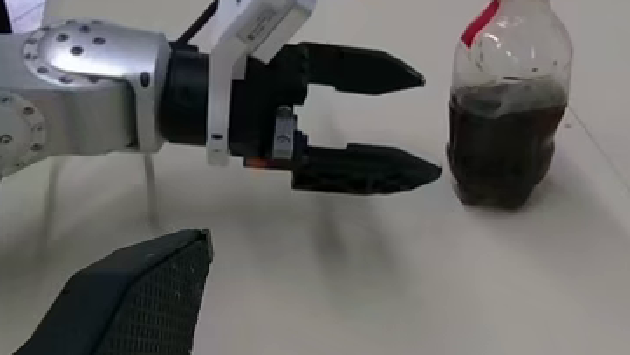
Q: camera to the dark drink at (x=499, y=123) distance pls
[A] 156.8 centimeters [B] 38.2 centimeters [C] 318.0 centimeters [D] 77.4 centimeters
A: B
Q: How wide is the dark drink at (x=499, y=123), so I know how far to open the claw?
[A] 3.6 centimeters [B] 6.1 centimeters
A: B
